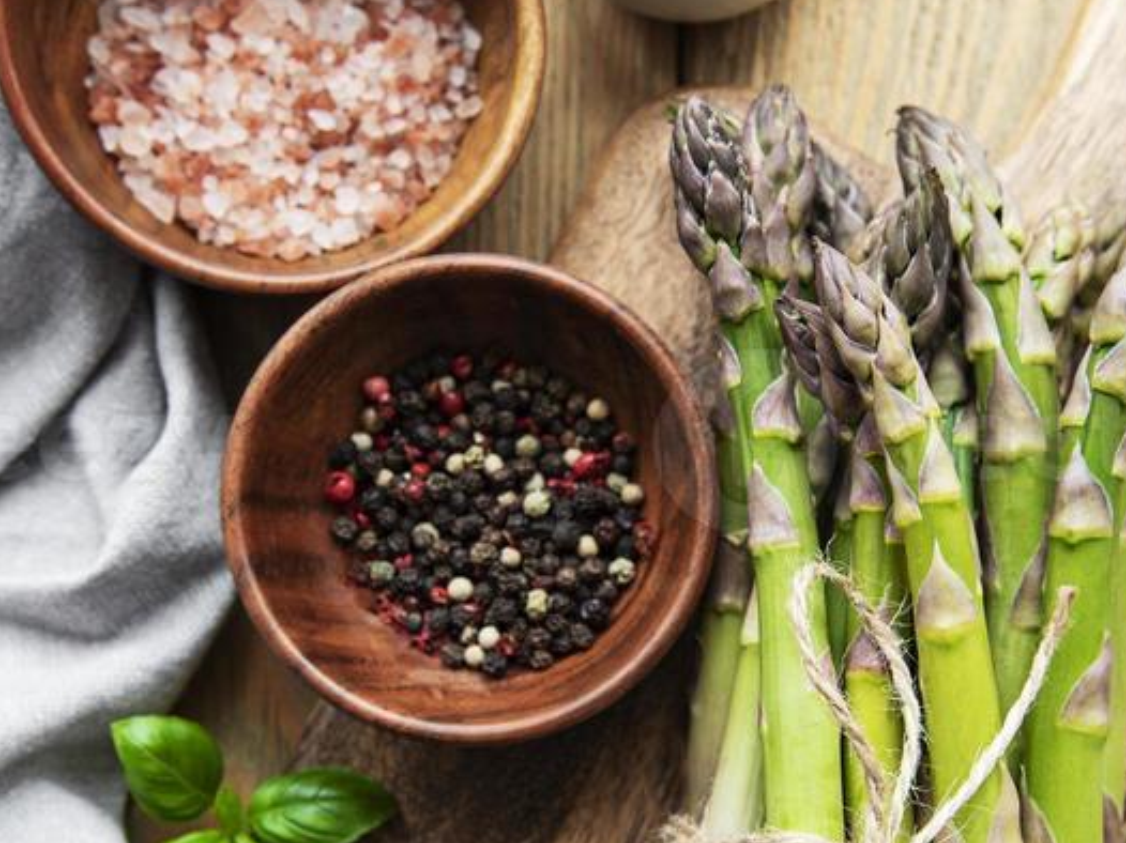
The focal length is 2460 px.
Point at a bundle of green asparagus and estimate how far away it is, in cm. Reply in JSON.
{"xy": [816, 724], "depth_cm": 38.4}
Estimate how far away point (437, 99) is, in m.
0.435
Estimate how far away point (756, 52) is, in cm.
45.3
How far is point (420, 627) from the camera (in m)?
0.423
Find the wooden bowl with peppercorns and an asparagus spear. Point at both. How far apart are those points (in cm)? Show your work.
Wooden bowl with peppercorns: pixel (472, 499), depth ≈ 42.5 cm
Asparagus spear: pixel (799, 752), depth ≈ 38.5 cm
Offset in the image plane ≈ 6.7 cm
Depth offset = 42.5 - 38.5 = 4.0 cm
Total distance = sqrt(offset in the image plane^2 + depth offset^2) = sqrt(6.7^2 + 4.0^2) = 7.8 cm
